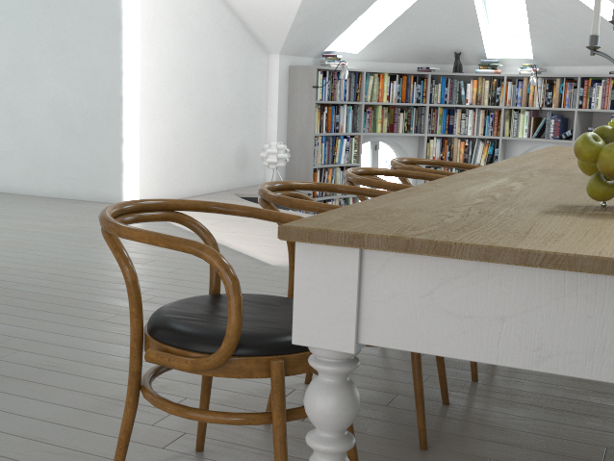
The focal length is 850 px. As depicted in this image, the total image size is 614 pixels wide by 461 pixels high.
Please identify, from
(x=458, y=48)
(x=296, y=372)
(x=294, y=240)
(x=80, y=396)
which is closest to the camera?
(x=294, y=240)

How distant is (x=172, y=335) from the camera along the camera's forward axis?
189 centimetres

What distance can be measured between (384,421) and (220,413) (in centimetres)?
99

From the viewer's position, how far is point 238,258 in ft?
17.5

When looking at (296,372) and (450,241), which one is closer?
(450,241)

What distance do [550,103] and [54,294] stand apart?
7.86 m

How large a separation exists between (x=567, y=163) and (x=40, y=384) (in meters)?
2.03

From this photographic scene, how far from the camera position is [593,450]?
8.35ft

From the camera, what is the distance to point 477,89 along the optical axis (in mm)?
10931

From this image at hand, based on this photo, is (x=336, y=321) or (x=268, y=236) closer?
(x=336, y=321)

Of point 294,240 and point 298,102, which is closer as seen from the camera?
point 294,240

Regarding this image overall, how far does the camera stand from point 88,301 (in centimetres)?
408

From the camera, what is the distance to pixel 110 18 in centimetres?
750

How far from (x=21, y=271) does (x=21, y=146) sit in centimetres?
371

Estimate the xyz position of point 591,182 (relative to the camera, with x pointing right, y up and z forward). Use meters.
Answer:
(0.58, 0.10, 1.77)

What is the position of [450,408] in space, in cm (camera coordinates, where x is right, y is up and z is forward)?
(48, -59, 285)

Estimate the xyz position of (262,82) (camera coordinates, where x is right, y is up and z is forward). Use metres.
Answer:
(-0.51, 1.67, 9.69)

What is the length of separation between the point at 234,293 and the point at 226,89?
7387mm

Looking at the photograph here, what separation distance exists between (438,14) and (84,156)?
4.78m

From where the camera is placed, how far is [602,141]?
5.71 ft

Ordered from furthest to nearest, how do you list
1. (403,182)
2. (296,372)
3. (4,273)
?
(4,273)
(403,182)
(296,372)

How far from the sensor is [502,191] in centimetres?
206

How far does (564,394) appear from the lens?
9.98ft
